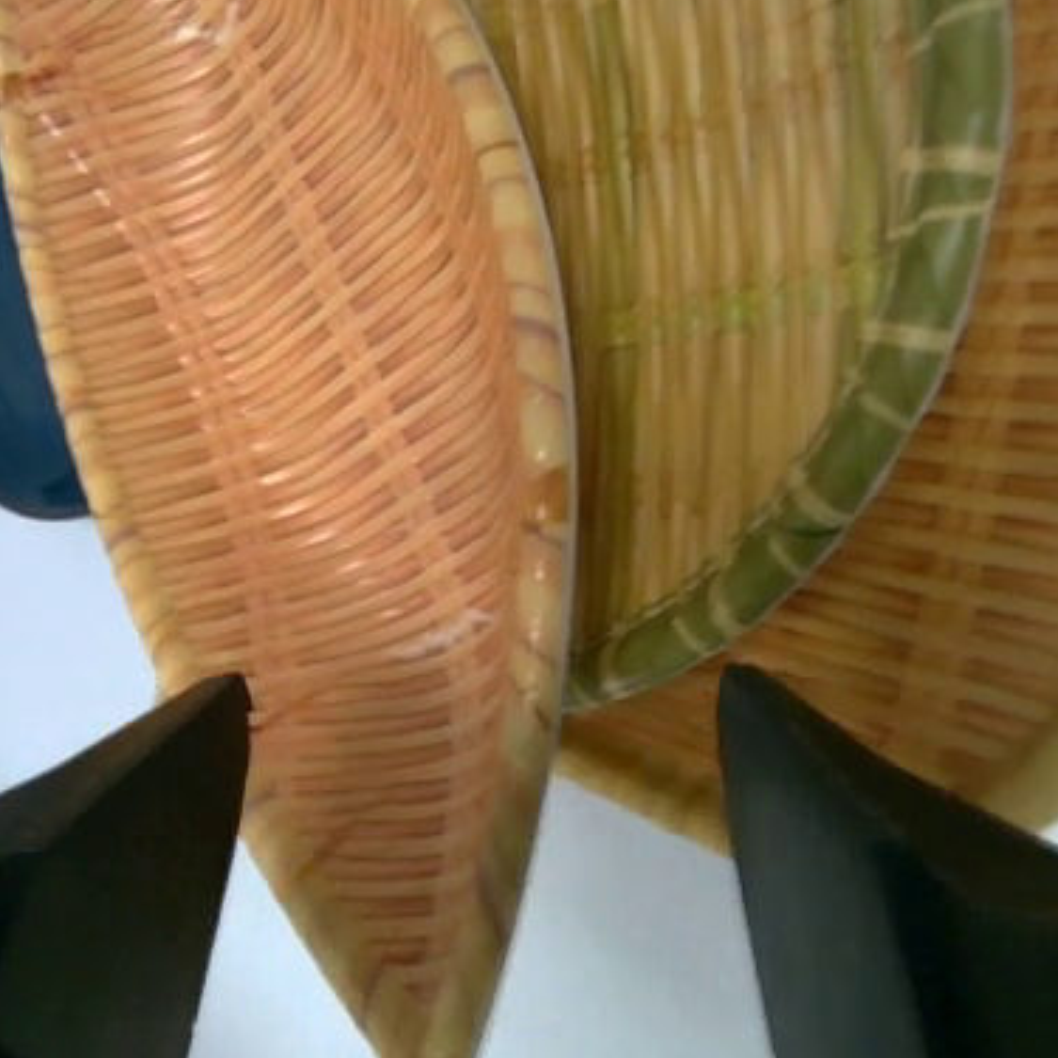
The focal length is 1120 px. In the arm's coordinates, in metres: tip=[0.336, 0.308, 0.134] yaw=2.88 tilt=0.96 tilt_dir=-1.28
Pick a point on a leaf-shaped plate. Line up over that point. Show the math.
Leaf-shaped plate: at (294, 430)
Where the gripper would land: (596, 659)
Error right in the image ≈ -0.068 m
Error up in the image ≈ 0.036 m
Image right, in the arm's axes = (cos(yaw), sin(yaw)) = (cos(2.88), sin(2.88)) = (-0.966, 0.259)
Image up, in the arm's axes = (-sin(yaw), cos(yaw)) = (-0.259, -0.966)
Move = error right × image right + error up × image up = -0.068 × (-0.966, 0.259) + 0.036 × (-0.259, -0.966) = (0.056, -0.052) m
Target = tip + move = (0.336, 0.308) + (0.056, -0.052) = (0.392, 0.256) m
Length of the move = √(0.056² + (-0.052)²) = 0.076 m
Lined up before the move (within 0.02 m)? 0.076 ≥ 0.02, so no
